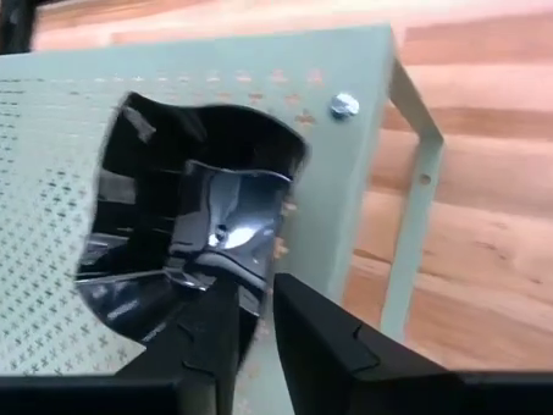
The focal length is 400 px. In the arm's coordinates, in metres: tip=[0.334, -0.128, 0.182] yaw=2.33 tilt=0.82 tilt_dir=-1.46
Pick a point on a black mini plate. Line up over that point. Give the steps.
Black mini plate: pixel (189, 209)
Going straight down, the gripper lands at: (325, 282)
Error right in the image ~ -0.034 m
Error up in the image ~ 0.025 m
Image right, in the arm's axes = (cos(yaw), sin(yaw)) = (cos(2.33), sin(2.33)) = (-0.688, 0.725)
Image up, in the arm's axes = (-sin(yaw), cos(yaw)) = (-0.725, -0.688)
Move = error right * image right + error up * image up = -0.034 * (-0.688, 0.725) + 0.025 * (-0.725, -0.688) = (0.005, -0.042) m
New position = tip + move = (0.334, -0.128) + (0.005, -0.042) = (0.339, -0.170) m
Length of the move = sqrt(0.005**2 + (-0.042)**2) = 0.042 m
Lined up before the move (within 0.02 m)? 0.042 >= 0.02, so no
